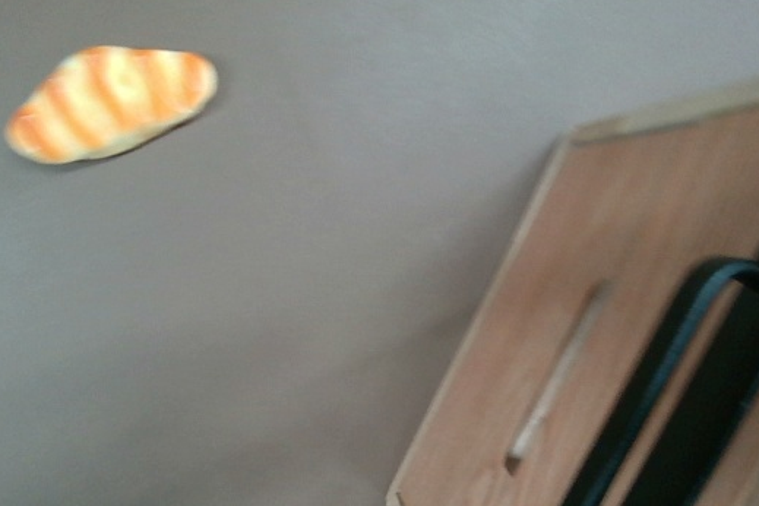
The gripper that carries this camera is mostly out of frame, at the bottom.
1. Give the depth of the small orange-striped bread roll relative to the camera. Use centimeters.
35.8 cm
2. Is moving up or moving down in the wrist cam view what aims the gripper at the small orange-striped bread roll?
Up
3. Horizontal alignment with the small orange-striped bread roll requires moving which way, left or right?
Left
